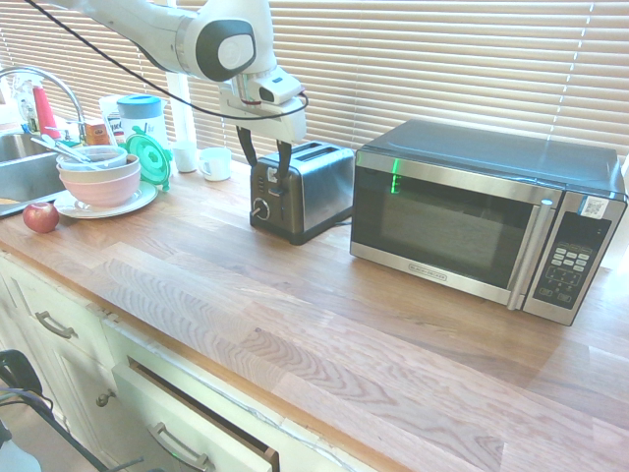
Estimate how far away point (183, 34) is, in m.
0.559
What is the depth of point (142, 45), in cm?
60.3
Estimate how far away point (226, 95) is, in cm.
75.2
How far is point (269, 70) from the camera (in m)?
0.665
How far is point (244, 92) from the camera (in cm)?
68.1
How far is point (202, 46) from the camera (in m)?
0.550
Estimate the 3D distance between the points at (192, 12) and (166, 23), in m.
0.043
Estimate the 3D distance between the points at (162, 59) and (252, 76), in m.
0.140
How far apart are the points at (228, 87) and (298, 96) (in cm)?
14.5
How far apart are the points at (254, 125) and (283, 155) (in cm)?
8.0
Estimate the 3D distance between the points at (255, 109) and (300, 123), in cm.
9.7
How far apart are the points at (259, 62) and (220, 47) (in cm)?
10.2
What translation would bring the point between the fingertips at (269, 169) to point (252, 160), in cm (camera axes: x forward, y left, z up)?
0.6, 3.9, 2.0
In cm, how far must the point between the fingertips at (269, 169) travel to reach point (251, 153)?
5.1
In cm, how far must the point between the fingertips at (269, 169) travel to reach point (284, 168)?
5.6
